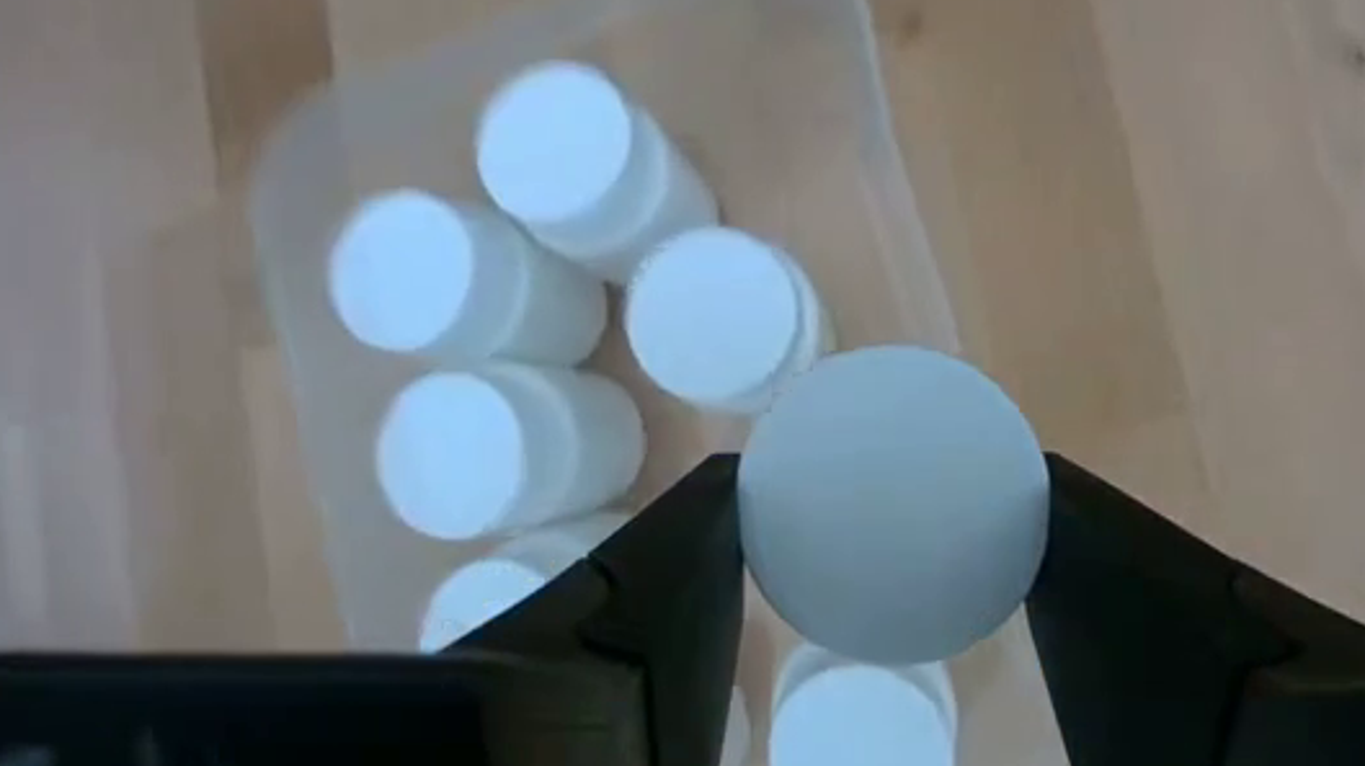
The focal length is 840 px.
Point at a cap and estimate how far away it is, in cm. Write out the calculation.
Pixel: (452, 468)
Edge pixels: (448, 538), (457, 376)
Apparent span = sqrt((457 - 448)**2 + (538 - 376)**2) = 162 px
Real span ~ 3.5 cm
Distance = focal length * real span / apparent span = 840 * 3.5 / 162 = 18.1 cm
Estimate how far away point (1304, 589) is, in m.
0.219
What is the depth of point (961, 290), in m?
0.239
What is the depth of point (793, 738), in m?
0.164
